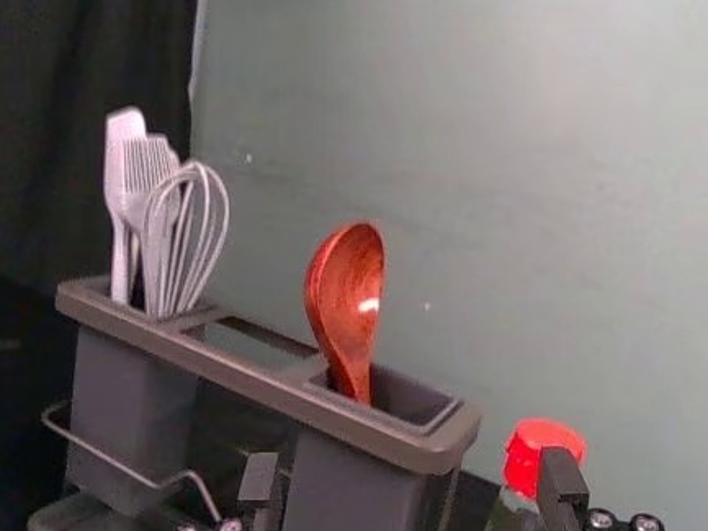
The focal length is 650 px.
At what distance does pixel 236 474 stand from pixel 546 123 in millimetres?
526

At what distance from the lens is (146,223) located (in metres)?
0.349

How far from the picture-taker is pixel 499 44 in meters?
0.768

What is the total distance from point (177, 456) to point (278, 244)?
0.582m

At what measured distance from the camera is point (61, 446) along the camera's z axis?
19.01 inches

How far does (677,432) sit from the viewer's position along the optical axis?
2.451ft

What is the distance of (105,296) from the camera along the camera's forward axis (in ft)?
1.225

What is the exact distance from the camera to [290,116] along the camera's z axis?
0.910 meters

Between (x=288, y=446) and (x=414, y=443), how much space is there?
317mm

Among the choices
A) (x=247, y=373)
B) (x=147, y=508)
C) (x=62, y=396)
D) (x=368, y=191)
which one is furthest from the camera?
(x=368, y=191)

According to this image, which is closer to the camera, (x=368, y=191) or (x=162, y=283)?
(x=162, y=283)

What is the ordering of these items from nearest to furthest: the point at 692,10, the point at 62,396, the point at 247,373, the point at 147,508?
the point at 247,373
the point at 147,508
the point at 62,396
the point at 692,10

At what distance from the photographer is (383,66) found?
83.6cm

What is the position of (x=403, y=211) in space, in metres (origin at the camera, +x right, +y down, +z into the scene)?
(0.066, -0.072, 0.856)

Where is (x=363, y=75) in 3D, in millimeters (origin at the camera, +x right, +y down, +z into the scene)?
(13, -254, 850)

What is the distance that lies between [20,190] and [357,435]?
779mm

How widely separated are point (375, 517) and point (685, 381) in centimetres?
58.4

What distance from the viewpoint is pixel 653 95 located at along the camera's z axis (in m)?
0.703

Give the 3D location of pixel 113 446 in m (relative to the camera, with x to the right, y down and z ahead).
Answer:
(-0.131, 0.099, 0.358)

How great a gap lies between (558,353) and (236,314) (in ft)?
1.775

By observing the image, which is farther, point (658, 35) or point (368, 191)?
point (368, 191)

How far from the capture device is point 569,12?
728 mm

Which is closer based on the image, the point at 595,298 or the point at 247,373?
the point at 247,373
